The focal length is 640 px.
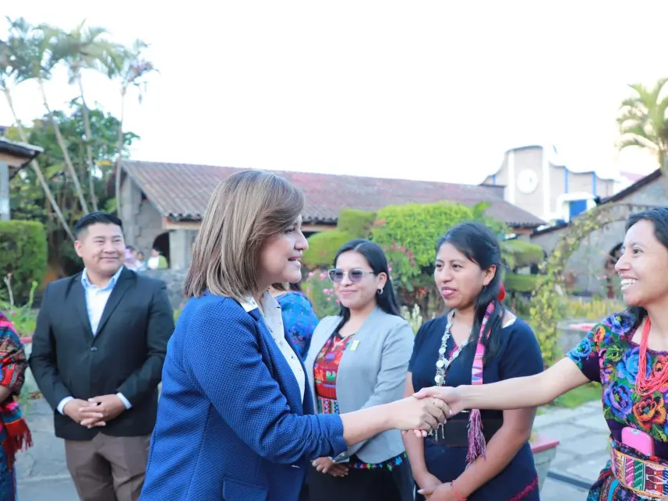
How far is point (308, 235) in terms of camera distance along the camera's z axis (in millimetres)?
17716

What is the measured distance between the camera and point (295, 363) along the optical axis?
200 cm

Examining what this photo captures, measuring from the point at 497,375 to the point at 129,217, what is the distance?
18.2m

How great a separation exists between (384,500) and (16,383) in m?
2.08

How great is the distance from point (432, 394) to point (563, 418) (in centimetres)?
604

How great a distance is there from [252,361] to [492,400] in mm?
1141

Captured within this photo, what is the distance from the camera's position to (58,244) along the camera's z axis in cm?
2200

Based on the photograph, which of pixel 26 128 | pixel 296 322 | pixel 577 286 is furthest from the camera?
pixel 26 128

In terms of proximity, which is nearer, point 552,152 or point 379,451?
point 379,451

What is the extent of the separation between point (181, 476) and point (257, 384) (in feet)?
1.16

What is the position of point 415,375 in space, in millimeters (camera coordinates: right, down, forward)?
(384, 585, 2947)

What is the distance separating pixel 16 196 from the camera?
69.9 feet

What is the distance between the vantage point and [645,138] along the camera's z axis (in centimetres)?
1620

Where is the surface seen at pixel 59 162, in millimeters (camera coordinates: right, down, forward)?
(-9098, -2912, 22182)

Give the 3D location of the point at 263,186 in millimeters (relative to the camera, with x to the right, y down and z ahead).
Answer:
(-204, -187, 1910)

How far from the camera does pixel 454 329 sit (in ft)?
9.66

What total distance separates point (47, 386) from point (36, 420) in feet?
11.6

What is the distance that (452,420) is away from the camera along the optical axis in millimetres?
2733

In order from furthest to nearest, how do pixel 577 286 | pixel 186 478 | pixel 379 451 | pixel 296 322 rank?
pixel 577 286 → pixel 296 322 → pixel 379 451 → pixel 186 478

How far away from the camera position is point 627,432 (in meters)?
2.04

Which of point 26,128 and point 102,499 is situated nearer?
point 102,499

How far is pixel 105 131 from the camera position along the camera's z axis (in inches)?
901

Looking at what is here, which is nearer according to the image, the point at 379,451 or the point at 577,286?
the point at 379,451
